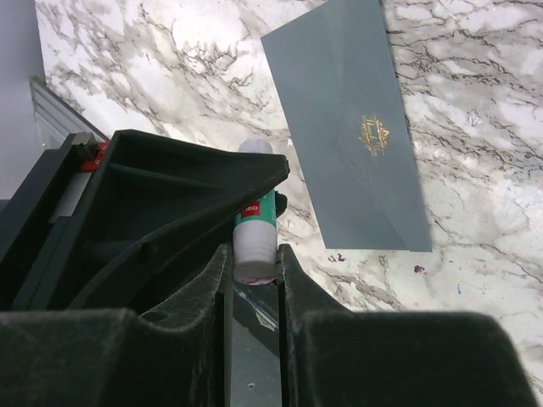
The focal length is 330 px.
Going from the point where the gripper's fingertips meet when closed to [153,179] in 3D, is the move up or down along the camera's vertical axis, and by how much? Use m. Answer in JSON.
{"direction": "up", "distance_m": 0.031}

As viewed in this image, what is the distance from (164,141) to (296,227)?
0.241 meters

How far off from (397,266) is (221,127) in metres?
0.240

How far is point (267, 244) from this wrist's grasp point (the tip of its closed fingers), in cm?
0.6

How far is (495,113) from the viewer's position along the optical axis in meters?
0.226

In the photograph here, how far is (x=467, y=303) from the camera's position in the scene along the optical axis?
29.3 centimetres

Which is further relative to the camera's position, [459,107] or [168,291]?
[459,107]

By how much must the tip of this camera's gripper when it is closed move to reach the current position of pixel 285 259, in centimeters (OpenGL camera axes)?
(1.0, 0.0, 3.2)

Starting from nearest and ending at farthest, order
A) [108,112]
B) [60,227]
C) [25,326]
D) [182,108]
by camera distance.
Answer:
[25,326] < [60,227] < [182,108] < [108,112]

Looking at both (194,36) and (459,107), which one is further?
(194,36)

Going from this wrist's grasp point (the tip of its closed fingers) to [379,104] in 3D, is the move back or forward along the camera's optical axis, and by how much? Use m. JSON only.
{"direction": "forward", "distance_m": 0.117}

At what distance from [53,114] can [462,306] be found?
28.04 inches

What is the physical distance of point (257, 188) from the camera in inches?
5.90

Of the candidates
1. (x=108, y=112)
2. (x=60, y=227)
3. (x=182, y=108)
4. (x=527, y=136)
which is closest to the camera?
(x=60, y=227)

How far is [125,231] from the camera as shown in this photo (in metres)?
0.129

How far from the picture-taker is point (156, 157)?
15.5 centimetres

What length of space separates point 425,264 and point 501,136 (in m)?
0.127

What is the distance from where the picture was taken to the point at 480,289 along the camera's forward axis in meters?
0.281

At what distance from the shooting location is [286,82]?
309mm

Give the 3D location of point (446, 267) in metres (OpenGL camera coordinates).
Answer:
(0.152, -0.054, -0.291)

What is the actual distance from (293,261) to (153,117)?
1.299ft

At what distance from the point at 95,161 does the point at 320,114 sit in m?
0.207

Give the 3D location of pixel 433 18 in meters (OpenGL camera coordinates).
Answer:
(0.109, 0.128, -0.225)

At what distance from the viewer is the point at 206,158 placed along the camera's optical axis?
16.0cm

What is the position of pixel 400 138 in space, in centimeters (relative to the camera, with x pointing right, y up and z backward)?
(10.2, 5.4, -26.7)

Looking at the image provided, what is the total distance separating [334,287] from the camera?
378 millimetres

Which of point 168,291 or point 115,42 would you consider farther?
point 115,42
